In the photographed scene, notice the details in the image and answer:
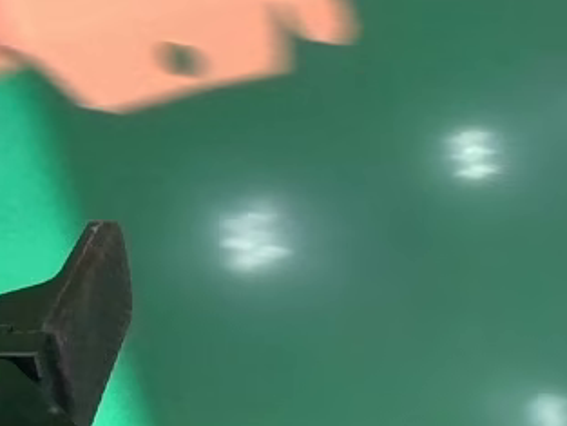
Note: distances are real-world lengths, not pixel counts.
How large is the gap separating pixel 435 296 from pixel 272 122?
0.200m

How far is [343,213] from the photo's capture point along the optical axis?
1.849 feet

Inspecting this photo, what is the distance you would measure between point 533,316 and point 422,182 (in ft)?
0.590

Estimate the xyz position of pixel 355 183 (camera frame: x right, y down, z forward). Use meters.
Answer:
(0.053, -0.021, 0.570)

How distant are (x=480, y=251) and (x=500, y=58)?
167 mm

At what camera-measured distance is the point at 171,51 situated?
0.452 metres

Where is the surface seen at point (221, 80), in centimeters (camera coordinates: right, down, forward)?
(-3.6, -7.9, 47.5)

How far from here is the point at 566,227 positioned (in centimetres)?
72.3

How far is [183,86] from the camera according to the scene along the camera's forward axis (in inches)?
17.93

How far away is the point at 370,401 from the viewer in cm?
57.5

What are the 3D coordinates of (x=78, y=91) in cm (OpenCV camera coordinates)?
(-10.8, -6.5, 42.6)

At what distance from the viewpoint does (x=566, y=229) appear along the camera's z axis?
28.46 inches

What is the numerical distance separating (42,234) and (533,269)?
0.428 m

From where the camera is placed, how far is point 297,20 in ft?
1.725

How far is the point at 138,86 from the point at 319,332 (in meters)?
0.216

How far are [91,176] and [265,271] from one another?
13.0 centimetres

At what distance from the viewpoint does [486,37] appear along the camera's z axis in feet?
2.164

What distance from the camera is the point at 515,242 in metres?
0.678
